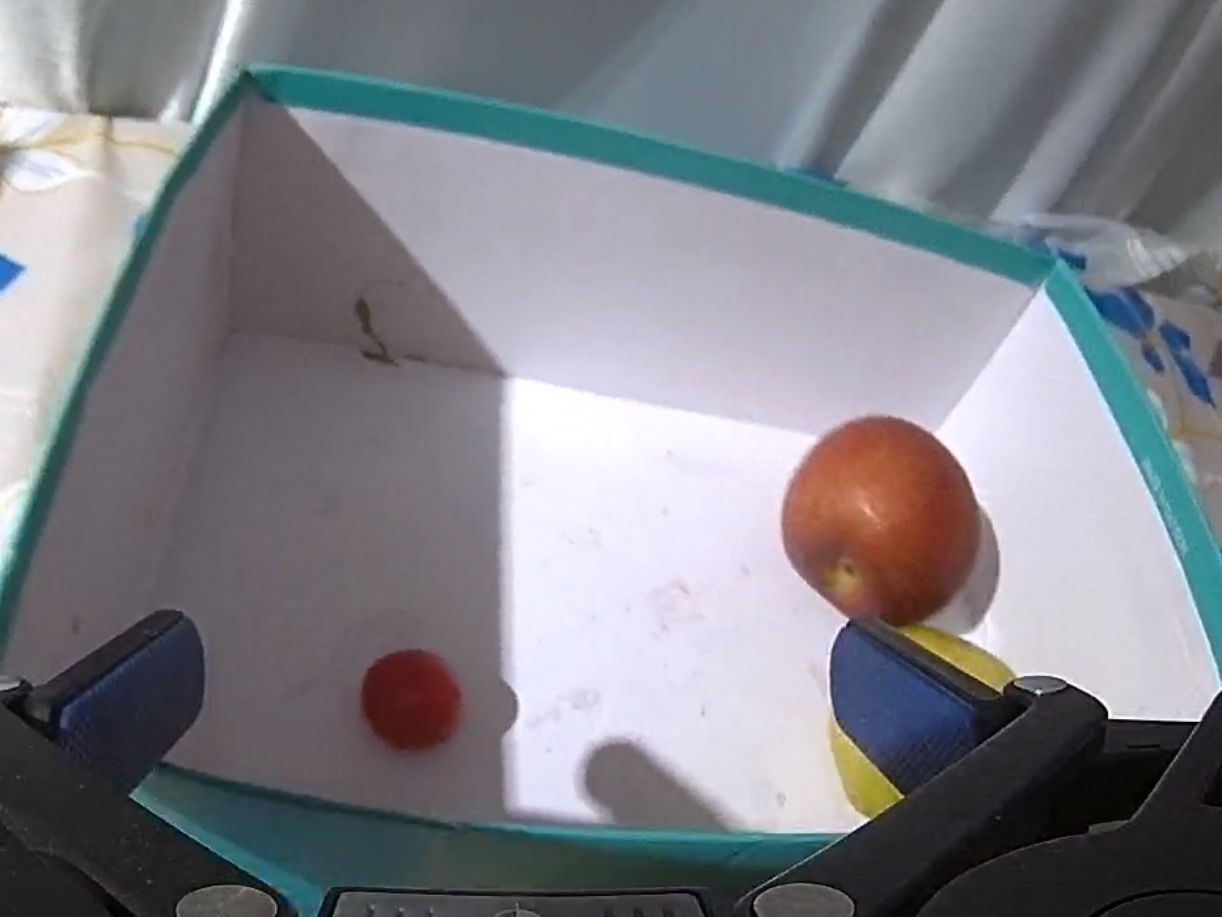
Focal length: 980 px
Prompt: If a person carried the red apple to the teal box near <92, 440>, would they be moving it farther from the camera or closer to the camera?
A. farther
B. closer
Response: B

Prompt: Does the small red fruit near <411, 698> have a width below 0.01 m?
A. Yes
B. No
Response: B

Prompt: Given that the red apple won't move, must the teal box near <92, 440> go left or right to reach it?
A. right
B. left
Response: A

Prompt: Would a person carrying the red apple over to the small red fruit near <411, 698> have to move it toward the right or the left side of the photo?
A. right
B. left
Response: B

Prompt: For the teal box near <92, 440> to reach the small red fruit near <411, 698>, which vertical direction in the image does it need to move?
A. up
B. down
Response: B

Prompt: In the image, going from the red apple to the small red fruit near <411, 698>, is the direction up or down?
A. up
B. down
Response: B

